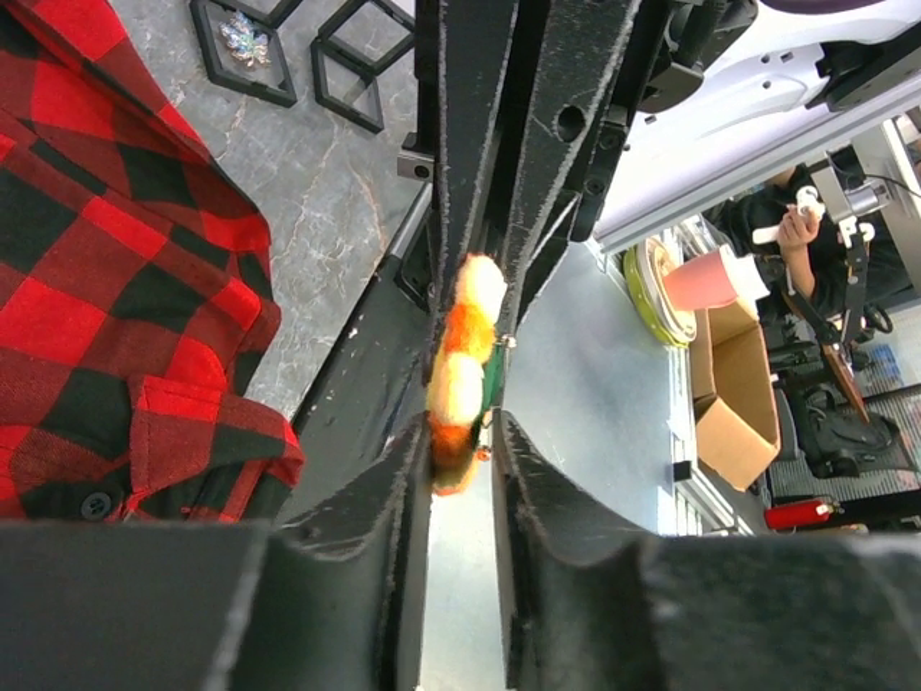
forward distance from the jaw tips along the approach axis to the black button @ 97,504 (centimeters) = 2.1
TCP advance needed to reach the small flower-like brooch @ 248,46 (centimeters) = 36.2
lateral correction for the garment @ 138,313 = left
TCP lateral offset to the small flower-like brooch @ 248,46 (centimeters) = 16.3 left
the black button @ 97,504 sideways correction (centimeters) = 15.9 left
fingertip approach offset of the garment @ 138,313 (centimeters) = 12.2
